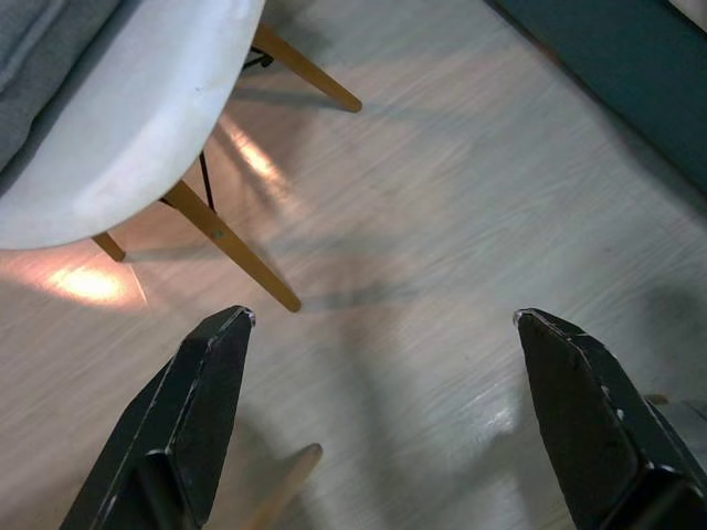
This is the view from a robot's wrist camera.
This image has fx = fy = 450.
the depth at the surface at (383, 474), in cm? Depth: 61.1 cm.
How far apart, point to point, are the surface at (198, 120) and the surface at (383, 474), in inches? I'd say 20.2 in.
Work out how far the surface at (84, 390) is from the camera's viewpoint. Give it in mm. Estimated at 783 mm.
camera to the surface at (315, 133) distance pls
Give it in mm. The camera is 767 mm from the surface at (315, 133).
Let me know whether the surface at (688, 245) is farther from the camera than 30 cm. Yes
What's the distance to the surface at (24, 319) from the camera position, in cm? Its depth is about 85.4 cm.
